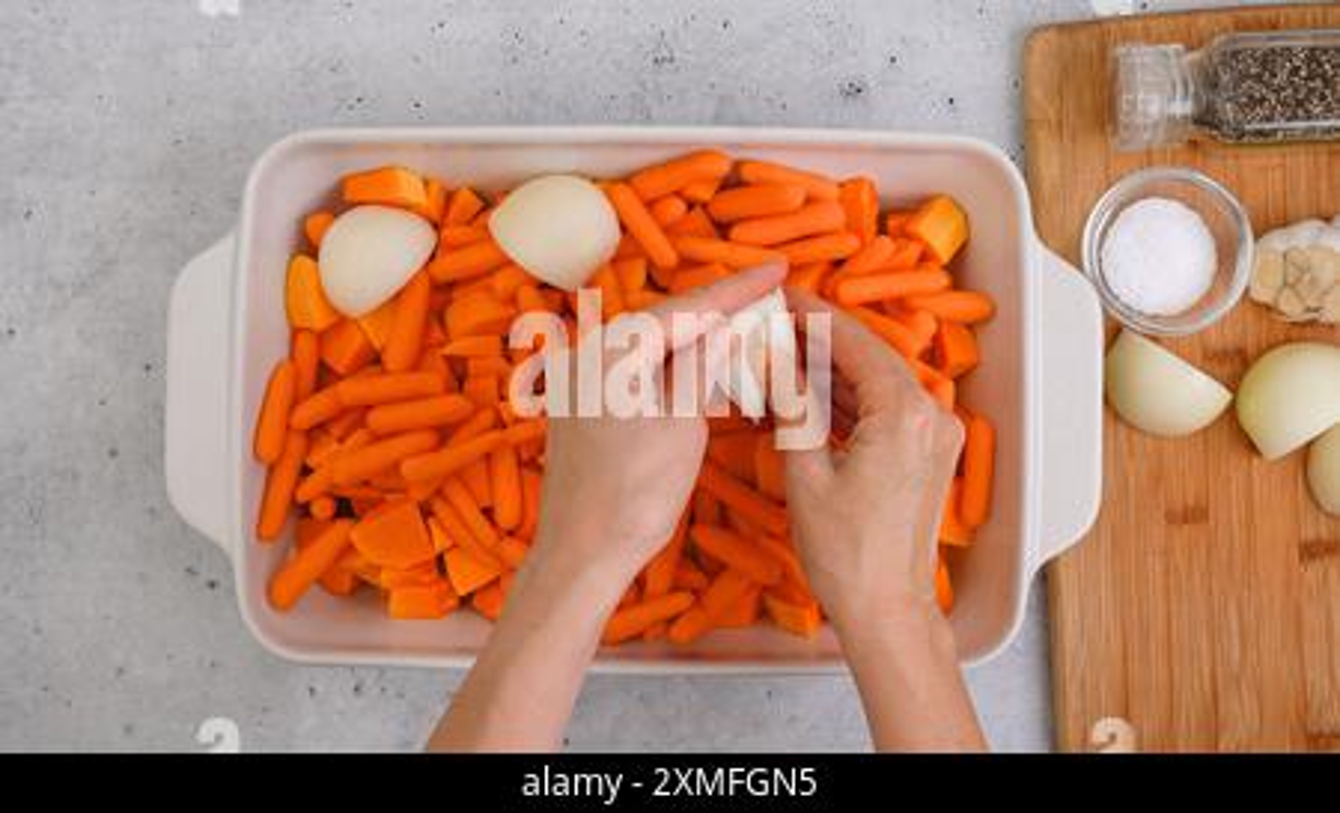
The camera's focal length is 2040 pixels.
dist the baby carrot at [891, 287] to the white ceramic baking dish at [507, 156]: 17.0 centimeters
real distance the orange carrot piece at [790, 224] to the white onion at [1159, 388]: 18.6 centimeters
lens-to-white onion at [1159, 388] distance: 89.5 centimeters
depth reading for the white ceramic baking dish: 85.7 centimeters
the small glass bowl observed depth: 90.8 centimeters
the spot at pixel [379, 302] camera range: 86.3 centimeters
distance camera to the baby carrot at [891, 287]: 84.5 centimeters
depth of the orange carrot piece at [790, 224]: 84.1 centimeters
